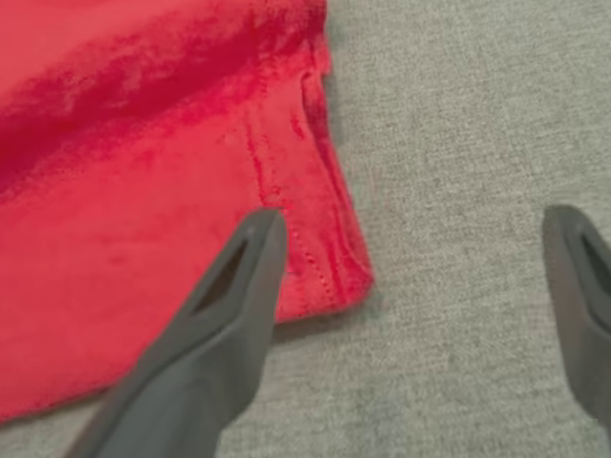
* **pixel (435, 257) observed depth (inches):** 6.1
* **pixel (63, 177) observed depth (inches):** 7.3
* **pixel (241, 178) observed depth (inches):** 6.7
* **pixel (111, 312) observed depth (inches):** 6.1
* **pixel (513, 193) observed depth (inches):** 6.3
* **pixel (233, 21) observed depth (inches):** 7.4
